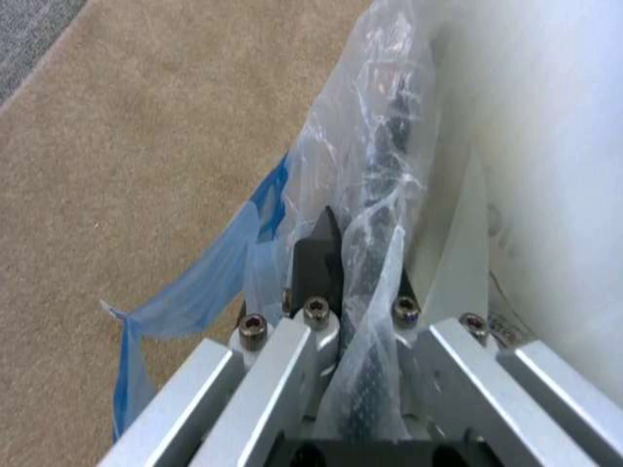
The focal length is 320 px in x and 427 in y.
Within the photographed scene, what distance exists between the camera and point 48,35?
0.460m

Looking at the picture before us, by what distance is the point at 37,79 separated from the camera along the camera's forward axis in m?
0.430

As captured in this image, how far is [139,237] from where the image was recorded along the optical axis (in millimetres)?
401

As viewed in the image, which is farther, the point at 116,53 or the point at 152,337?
the point at 116,53

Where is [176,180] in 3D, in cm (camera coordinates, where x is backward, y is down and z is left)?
(-44.3, -5.9, 19.1)

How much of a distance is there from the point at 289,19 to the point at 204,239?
0.403m

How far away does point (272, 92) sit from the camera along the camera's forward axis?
0.556 meters

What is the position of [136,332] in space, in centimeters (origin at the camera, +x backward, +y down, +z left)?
(-36.3, 8.2, 20.2)

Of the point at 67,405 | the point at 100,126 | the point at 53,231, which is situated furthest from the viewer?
the point at 100,126

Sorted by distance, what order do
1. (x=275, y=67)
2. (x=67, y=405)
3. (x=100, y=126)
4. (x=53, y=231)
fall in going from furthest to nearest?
1. (x=275, y=67)
2. (x=100, y=126)
3. (x=53, y=231)
4. (x=67, y=405)

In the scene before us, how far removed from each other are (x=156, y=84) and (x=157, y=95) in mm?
16

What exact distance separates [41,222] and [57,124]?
0.111 m

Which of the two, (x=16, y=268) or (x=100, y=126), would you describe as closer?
(x=16, y=268)

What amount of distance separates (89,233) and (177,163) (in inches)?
5.06

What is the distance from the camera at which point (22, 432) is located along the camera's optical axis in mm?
305

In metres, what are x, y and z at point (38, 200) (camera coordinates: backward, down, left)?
(-0.379, -0.033, 0.330)

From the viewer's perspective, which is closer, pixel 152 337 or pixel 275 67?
pixel 152 337

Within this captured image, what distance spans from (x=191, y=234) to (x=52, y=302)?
158 mm

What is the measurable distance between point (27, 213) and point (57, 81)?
0.519ft

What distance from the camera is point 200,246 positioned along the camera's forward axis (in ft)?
1.387

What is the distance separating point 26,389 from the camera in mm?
316

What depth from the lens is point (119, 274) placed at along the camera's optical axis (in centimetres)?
37.9

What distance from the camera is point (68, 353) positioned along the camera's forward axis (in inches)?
13.27
